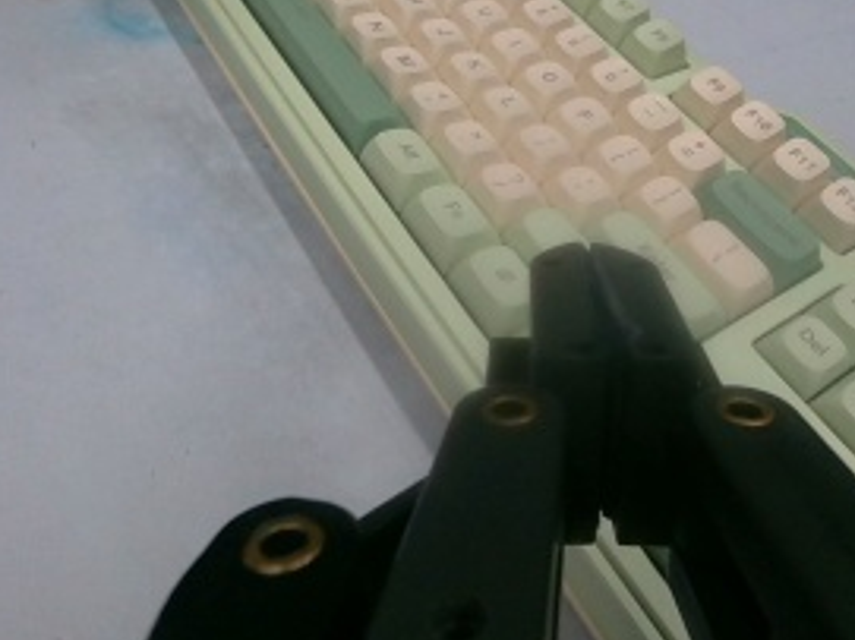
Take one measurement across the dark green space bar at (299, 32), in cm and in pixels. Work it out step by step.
Real size ≈ 1.8 cm
Edges: (278, 48), (324, 14)
Apparent size = √((324 − 278)² + (48 − 14)²) = 57 px
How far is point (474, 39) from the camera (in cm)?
22.6
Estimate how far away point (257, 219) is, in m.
0.19
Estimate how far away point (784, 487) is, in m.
0.06
